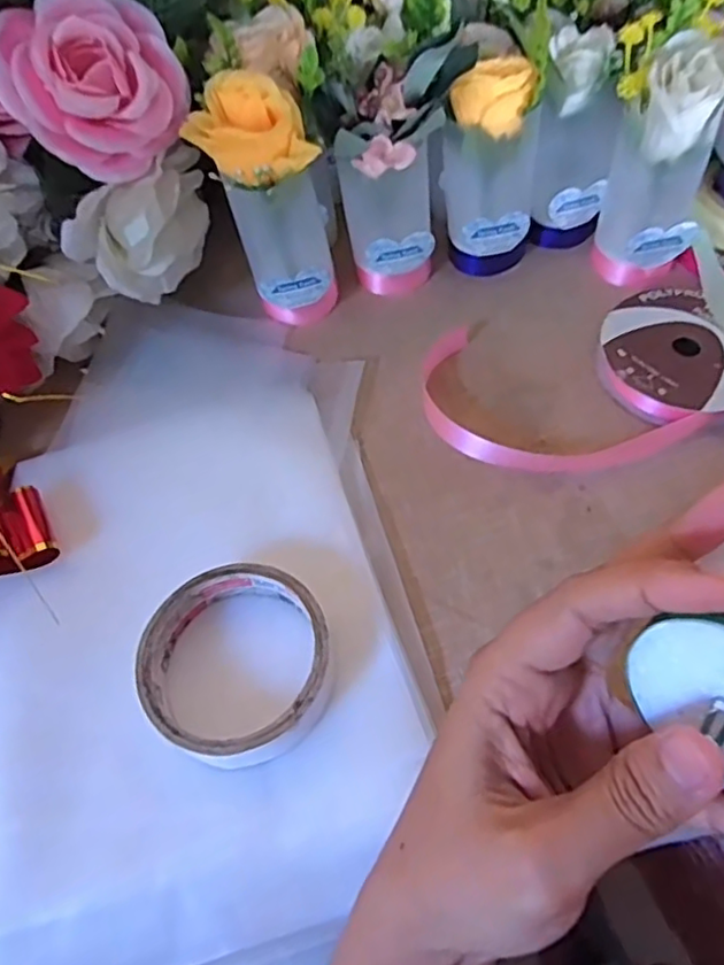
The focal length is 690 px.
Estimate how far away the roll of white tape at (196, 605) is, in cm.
31.9
